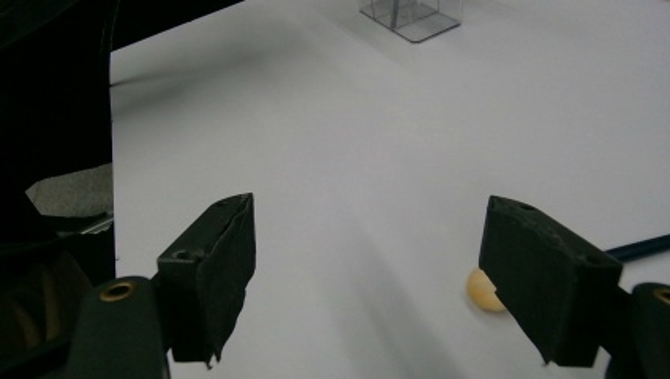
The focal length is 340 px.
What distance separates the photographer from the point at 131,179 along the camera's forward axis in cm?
29.7

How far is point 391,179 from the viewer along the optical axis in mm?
234

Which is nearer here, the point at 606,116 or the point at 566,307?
the point at 566,307

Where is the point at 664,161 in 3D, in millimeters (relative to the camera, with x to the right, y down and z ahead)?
(190, -16, 197)

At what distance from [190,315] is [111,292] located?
0.048 feet

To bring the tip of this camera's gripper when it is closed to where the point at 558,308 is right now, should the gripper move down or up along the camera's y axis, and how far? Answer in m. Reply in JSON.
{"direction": "down", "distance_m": 0.018}

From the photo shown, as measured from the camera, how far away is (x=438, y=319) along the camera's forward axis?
168 mm

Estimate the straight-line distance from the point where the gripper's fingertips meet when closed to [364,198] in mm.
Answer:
116

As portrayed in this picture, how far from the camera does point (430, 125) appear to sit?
261 mm

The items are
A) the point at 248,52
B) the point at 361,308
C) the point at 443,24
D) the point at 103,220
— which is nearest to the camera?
the point at 361,308

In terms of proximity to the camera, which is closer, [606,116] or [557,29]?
[606,116]

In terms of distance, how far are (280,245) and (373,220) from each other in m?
0.061

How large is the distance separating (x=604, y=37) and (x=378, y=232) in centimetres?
26.3

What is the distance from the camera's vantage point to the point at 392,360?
160mm

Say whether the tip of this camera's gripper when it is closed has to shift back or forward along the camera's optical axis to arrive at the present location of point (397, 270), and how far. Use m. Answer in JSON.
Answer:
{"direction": "forward", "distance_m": 0.077}

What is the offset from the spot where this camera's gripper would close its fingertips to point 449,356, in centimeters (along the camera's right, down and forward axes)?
(4.4, 7.0, 4.4)

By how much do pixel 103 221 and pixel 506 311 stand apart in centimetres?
136.9

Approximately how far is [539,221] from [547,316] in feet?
0.070

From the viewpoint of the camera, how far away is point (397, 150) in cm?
25.1

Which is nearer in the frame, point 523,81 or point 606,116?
point 606,116

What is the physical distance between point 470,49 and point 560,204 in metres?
0.184

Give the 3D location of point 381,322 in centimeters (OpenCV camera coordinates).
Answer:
(2.4, 6.7, 17.3)

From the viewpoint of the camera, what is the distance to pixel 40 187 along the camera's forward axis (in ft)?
4.626

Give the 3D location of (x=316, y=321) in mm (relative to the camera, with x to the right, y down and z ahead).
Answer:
(-9, 69, 180)

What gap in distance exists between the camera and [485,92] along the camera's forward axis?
0.893ft

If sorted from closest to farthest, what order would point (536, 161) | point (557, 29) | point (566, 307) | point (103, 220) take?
point (566, 307)
point (536, 161)
point (557, 29)
point (103, 220)

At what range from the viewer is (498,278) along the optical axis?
93 mm
